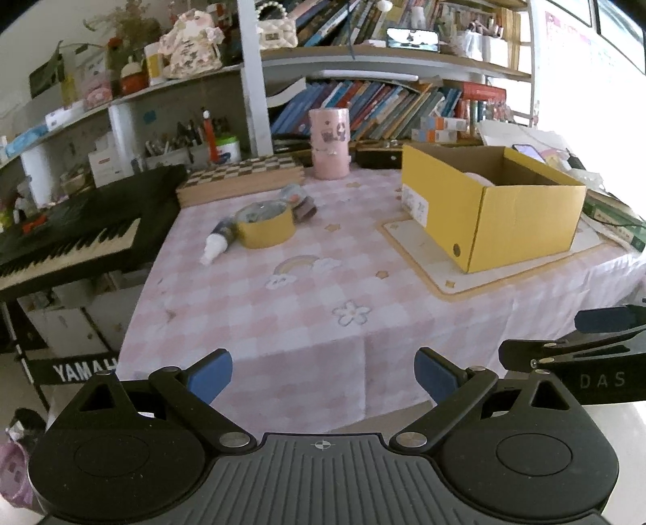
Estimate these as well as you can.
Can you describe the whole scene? A table covered with a pale checked cloth holds a yellow box, a roll of tape, a pink tumbler and a chequered board. Shelves full of books and small items stand behind it, and an electronic piano is on the left. Black gripper jaws with blue pads reach in from the bottom of the view.
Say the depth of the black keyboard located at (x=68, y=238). I'd say 53.1 cm.
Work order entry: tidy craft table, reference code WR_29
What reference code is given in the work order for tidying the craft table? The reference code is WR_29.
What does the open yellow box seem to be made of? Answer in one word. Cardboard
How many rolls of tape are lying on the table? One
